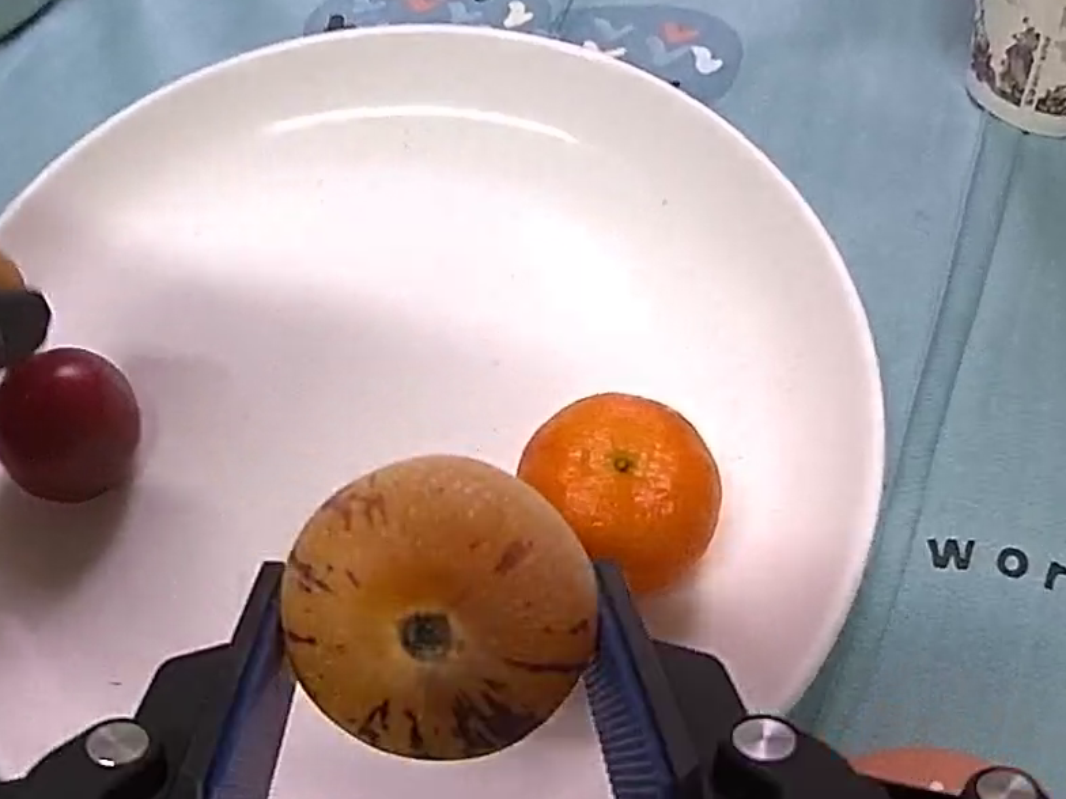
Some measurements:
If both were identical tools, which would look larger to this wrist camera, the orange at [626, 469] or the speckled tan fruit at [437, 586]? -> the speckled tan fruit
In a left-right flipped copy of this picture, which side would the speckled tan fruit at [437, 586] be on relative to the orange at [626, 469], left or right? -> right
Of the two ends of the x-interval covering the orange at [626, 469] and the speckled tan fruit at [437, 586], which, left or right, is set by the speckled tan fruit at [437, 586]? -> left
